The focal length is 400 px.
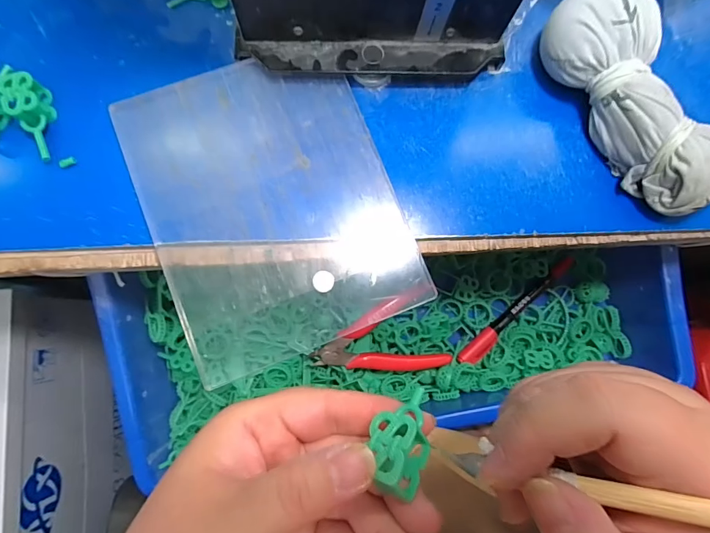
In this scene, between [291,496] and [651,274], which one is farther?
[651,274]

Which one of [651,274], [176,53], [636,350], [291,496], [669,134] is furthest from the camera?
[636,350]

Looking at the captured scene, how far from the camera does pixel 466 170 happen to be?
0.241 metres

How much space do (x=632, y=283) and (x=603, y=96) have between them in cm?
18.5

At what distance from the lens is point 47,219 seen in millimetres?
225

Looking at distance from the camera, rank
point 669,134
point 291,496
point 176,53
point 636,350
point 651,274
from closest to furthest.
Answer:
point 291,496, point 669,134, point 176,53, point 651,274, point 636,350

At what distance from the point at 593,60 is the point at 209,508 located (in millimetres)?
274

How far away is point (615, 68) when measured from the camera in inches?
8.58

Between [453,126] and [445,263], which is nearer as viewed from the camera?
[453,126]

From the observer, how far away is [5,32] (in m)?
0.239

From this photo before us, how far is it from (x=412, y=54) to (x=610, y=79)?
0.358ft

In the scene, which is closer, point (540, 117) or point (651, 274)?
point (540, 117)

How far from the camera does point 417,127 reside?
0.245 meters

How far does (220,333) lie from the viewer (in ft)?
1.111

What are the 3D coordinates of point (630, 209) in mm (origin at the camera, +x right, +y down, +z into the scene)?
(164, -34, 240)

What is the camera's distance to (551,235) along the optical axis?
0.786 ft

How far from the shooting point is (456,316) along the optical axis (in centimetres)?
37.1

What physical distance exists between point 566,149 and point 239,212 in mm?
199

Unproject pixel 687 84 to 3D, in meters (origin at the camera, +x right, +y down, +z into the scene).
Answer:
(0.211, -0.115, 0.257)

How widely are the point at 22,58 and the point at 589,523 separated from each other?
342mm

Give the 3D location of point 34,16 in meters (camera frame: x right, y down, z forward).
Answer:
(-0.192, -0.150, 0.242)

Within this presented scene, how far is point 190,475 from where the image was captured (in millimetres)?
143

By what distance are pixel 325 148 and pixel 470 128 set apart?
89mm
